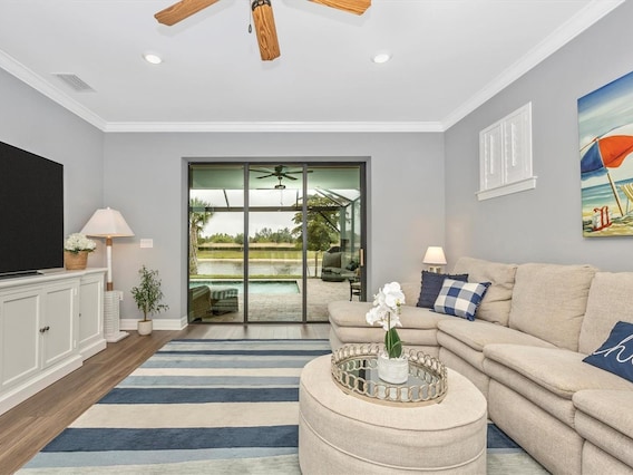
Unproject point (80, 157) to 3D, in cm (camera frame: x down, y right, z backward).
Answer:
(-91, -269, -401)

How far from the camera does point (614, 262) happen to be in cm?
209

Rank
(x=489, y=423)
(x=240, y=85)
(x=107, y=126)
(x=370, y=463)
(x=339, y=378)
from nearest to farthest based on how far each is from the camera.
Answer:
(x=370, y=463), (x=339, y=378), (x=489, y=423), (x=240, y=85), (x=107, y=126)

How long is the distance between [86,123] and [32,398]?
3.03m

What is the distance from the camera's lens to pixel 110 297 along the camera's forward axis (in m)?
4.04

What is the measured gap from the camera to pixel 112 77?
3.28 metres

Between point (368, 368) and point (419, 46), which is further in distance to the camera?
point (419, 46)

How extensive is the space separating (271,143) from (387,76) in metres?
1.85

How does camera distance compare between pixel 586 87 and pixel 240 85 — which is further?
pixel 240 85

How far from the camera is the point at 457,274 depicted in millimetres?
3333

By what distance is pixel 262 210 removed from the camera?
487 centimetres

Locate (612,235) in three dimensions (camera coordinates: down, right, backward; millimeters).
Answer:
(-11, 1892, -2082)

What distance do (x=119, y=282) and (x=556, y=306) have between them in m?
4.70

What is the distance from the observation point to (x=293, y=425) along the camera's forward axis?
6.79 feet

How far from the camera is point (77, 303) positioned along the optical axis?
10.6 ft

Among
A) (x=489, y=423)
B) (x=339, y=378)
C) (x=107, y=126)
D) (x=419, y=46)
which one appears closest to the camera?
(x=339, y=378)

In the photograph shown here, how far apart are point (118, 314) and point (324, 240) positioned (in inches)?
108

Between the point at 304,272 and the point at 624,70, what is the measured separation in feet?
12.6

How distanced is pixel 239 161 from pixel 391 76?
94.2 inches

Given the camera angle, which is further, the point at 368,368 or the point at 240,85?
the point at 240,85

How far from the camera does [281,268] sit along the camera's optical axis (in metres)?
4.91

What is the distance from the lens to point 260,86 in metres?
3.41

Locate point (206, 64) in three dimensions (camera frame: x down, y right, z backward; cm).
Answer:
(-152, -96, -302)
